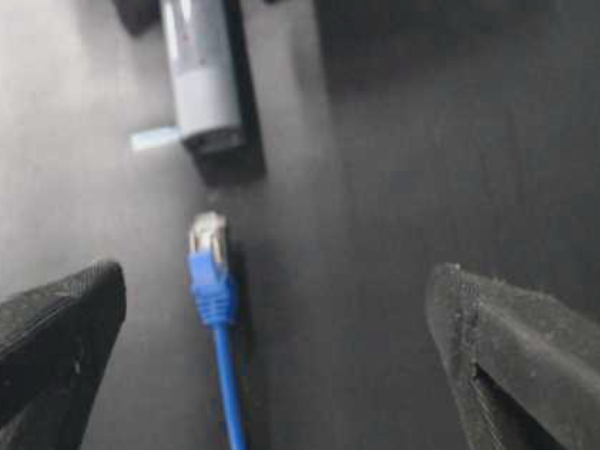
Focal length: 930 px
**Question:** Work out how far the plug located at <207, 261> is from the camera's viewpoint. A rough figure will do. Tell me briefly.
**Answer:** I'd say 30 cm.

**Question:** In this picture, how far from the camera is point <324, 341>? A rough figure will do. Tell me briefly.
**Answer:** 30 cm.

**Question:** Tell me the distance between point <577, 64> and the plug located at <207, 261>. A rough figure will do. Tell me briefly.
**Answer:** Somewhere around 15 cm.

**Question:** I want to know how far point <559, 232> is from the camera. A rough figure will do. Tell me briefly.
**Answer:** Point <559, 232> sits about 31 cm away.

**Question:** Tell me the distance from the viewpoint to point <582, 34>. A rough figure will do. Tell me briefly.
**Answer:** I'd estimate 33 cm.

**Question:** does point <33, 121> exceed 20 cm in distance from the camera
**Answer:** yes

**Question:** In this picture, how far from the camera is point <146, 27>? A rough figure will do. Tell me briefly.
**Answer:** That's 35 cm.

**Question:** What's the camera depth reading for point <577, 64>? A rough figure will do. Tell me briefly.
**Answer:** The camera is 33 cm from point <577, 64>.

